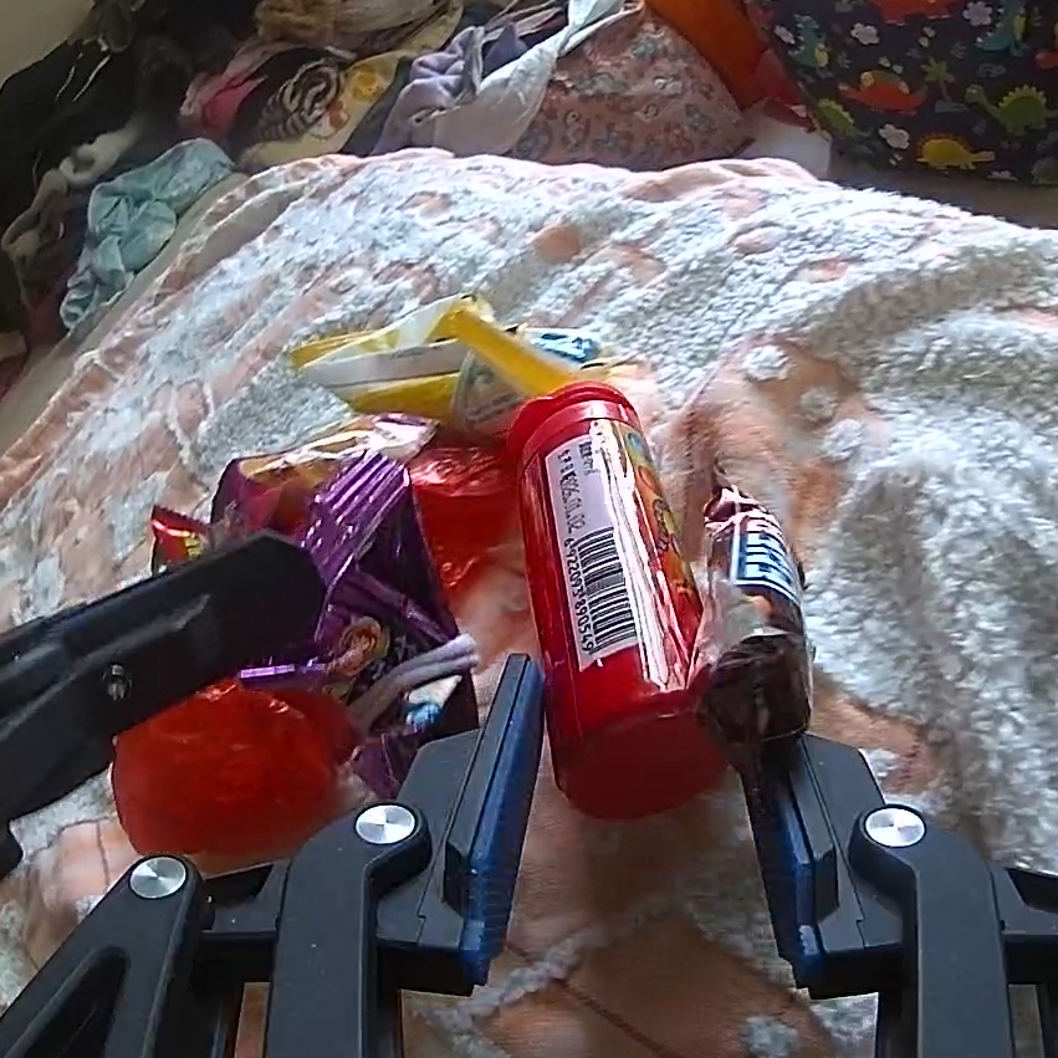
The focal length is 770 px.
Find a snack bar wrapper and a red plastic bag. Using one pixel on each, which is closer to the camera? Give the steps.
Snack bar wrapper: pixel (751, 662), depth ≈ 9.4 cm
Red plastic bag: pixel (233, 773), depth ≈ 13.4 cm
Depths: 9.4 < 13.4
Closer to the camera: snack bar wrapper
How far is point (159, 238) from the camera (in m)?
1.030
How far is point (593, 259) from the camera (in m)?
0.260
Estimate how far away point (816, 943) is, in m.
0.066
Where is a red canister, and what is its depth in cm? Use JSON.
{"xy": [613, 588], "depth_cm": 12.2}
